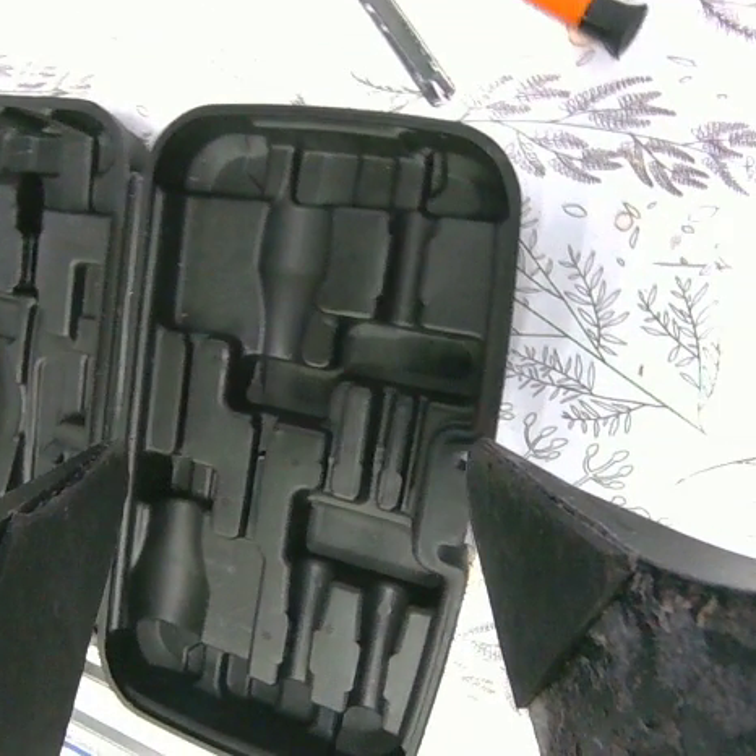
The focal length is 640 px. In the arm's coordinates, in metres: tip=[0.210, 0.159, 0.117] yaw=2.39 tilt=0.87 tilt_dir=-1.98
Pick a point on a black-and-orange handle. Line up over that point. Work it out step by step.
Black-and-orange handle: at (610, 21)
Going straight down, the gripper lands at: (386, 409)
Offset right in the image ≈ 0.071 m
Offset up in the image ≈ 0.128 m
Image right, in the arm's axes = (cos(yaw), sin(yaw)) = (cos(2.39), sin(2.39)) = (-0.731, 0.683)
Image up, in the arm's axes = (-sin(yaw), cos(yaw)) = (-0.683, -0.731)
Move = offset right × image right + offset up × image up = 0.071 × (-0.731, 0.683) + 0.128 × (-0.683, -0.731) = (-0.139, -0.045) m
Target = tip + move = (0.210, 0.159) + (-0.139, -0.045) = (0.071, 0.114) m
Distance to move = √((-0.139)² + (-0.045)²) = 0.146 m
Lined up already (within 0.02 m)? 0.146 ≥ 0.02, so no
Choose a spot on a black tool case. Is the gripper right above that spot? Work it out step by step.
Black tool case: at (265, 300)
Going straight down, the gripper lands at: (386, 409)
Offset right in the image ≈ -0.051 m
Offset up in the image ≈ 0.040 m
Image right, in the arm's axes = (cos(yaw), sin(yaw)) = (cos(2.39), sin(2.39)) = (-0.731, 0.683)
Image up, in the arm's axes = (-sin(yaw), cos(yaw)) = (-0.683, -0.731)
Move = offset right × image right + offset up × image up = -0.051 × (-0.731, 0.683) + 0.040 × (-0.683, -0.731) = (0.010, -0.064) m
Target = tip + move = (0.210, 0.159) + (0.010, -0.064) = (0.220, 0.095) m
Distance to move = √(0.010² + (-0.064)²) = 0.065 m
Lined up (within 0.02 m)? 0.065 ≥ 0.02, so no
